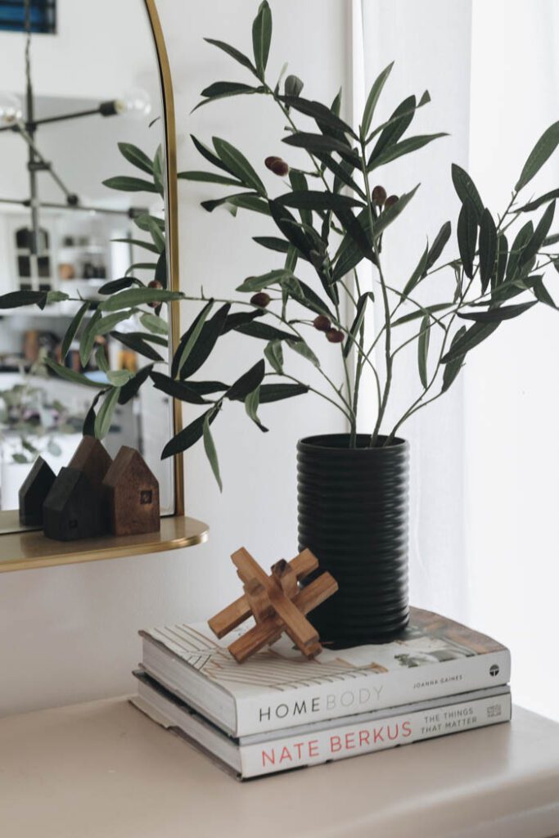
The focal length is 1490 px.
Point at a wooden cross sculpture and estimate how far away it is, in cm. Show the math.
Location: (275, 604)
Endpoints: (218, 636), (328, 574)
Size in pixels = sqrt((328 - 218)^2 + (636 - 574)^2) = 126 px
True size: about 11.3 cm
Depth = focal length * true size / size in pixels = 1490 * 11.3 / 126 = 133.6 cm
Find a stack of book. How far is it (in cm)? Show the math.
Location: (320, 692)
Endpoints: (136, 702), (504, 686)
Size in pixels = sqrt((504 - 136)^2 + (702 - 686)^2) = 368 px
True size: about 32.2 cm
Depth = focal length * true size / size in pixels = 1490 * 32.2 / 368 = 130.4 cm
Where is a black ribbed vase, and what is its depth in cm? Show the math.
Location: (357, 533)
Endpoints: (345, 434), (369, 642)
Size in pixels = sqrt((369 - 345)^2 + (642 - 434)^2) = 209 px
True size: about 19.2 cm
Depth = focal length * true size / size in pixels = 1490 * 19.2 / 209 = 136.9 cm
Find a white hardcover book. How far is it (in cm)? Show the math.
Location: (322, 733)
Endpoints: (145, 713), (507, 720)
Size in pixels = sqrt((507 - 145)^2 + (720 - 713)^2) = 362 px
True size: about 31.4 cm
Depth = focal length * true size / size in pixels = 1490 * 31.4 / 362 = 129.2 cm
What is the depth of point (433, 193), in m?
1.535
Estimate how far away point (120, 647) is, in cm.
152.2
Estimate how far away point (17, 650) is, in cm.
146.7
